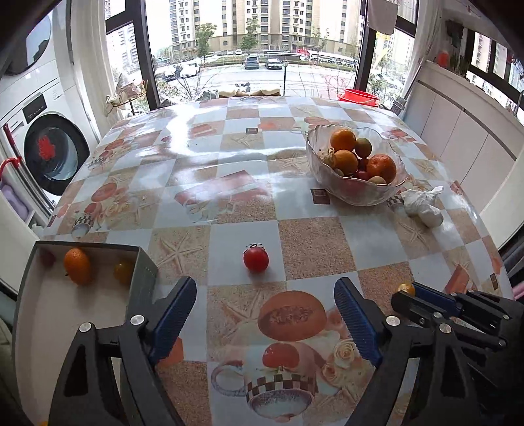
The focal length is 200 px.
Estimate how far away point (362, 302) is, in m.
0.085
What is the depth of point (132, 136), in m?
0.332
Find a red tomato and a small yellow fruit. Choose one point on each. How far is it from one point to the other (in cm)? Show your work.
Red tomato: at (256, 258), depth ≈ 15.6 cm
Small yellow fruit: at (123, 273), depth ≈ 14.1 cm
Difference across the image ≈ 11.6 cm
Depth difference = 15.6 - 14.1 = 1.5 cm
Total distance = √(difference across the image² + depth difference²) = √(11.6² + 1.5²) = 11.7 cm
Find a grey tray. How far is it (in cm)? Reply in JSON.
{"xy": [144, 272], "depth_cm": 13.8}
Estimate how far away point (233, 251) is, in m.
0.177
